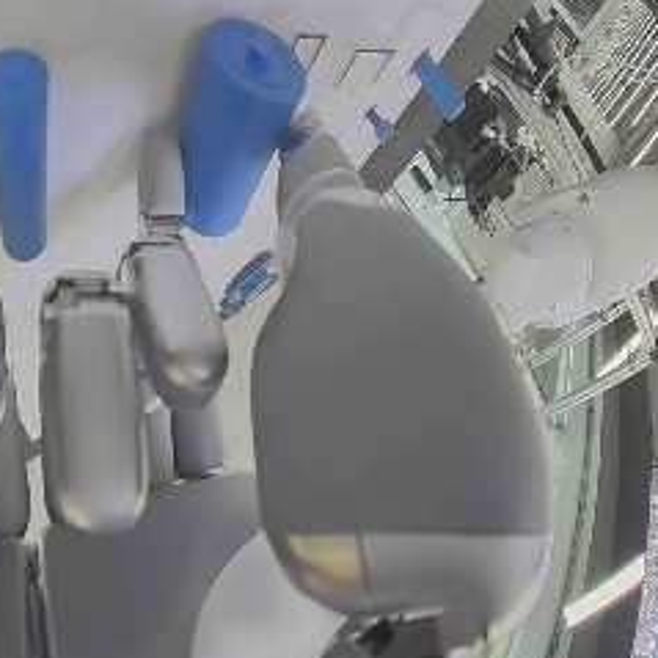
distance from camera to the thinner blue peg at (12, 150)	2 inches.
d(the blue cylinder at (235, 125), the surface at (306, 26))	2 inches.
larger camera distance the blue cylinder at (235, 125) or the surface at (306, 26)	The surface at (306, 26).
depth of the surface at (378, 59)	6 inches.
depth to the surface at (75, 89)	3 inches.
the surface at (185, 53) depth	4 inches.
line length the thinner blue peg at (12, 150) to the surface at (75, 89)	1 inch.
